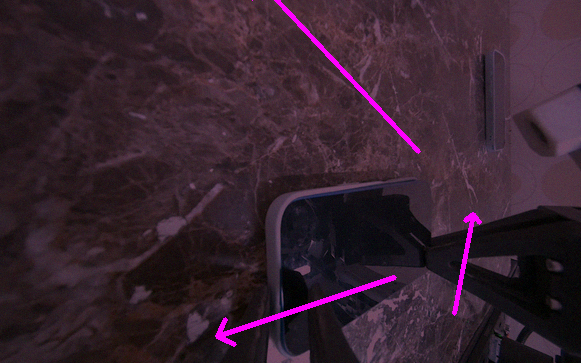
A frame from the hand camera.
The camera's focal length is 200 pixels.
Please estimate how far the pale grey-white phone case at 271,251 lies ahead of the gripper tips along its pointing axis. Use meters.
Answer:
0.007 m
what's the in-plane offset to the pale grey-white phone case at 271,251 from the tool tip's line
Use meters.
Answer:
0.006 m left; 0.020 m up
